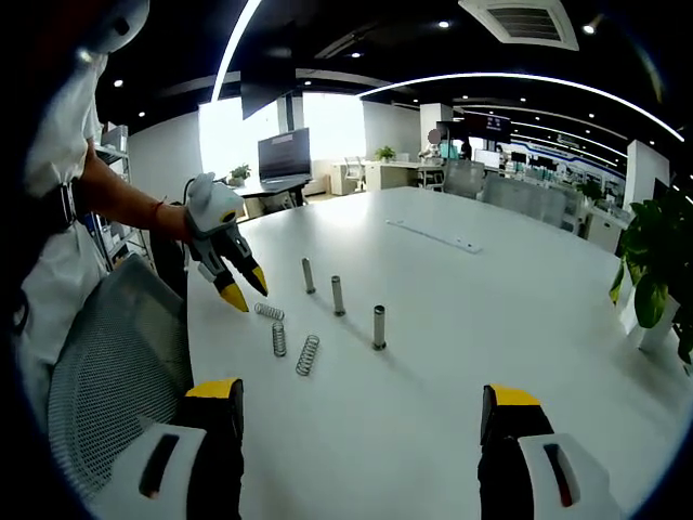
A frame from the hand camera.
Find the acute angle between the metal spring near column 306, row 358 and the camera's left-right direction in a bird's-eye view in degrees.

approximately 77°

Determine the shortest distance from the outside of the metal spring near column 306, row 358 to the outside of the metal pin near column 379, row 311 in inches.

approximately 2.6 inches

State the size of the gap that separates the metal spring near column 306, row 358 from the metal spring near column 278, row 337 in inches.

approximately 0.9 inches

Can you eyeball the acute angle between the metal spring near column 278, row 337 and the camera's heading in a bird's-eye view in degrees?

approximately 16°

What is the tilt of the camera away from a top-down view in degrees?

approximately 63°

